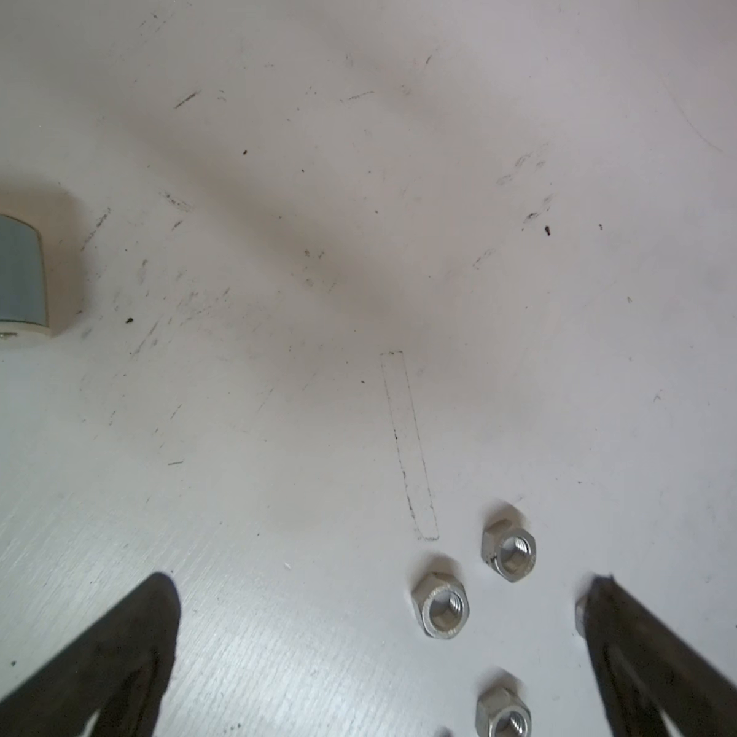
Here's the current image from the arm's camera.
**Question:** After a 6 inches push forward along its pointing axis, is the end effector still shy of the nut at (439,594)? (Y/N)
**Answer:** N

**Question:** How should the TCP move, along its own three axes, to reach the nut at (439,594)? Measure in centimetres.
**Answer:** 2.8 centimetres right, 9.2 centimetres down, 6.9 centimetres forward

